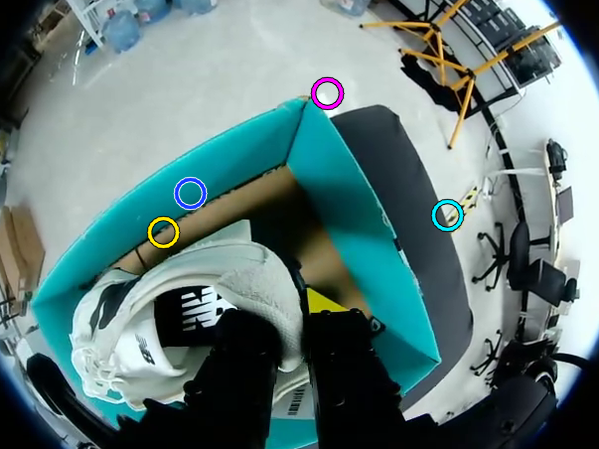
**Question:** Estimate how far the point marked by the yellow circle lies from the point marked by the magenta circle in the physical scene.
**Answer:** 49.4 in

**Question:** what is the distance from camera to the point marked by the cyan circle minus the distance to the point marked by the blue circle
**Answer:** 43.4 in

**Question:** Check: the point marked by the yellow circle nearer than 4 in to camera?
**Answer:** no

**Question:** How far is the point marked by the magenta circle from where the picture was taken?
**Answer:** 44.1 in

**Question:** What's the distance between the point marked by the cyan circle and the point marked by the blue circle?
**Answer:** 64.3 in

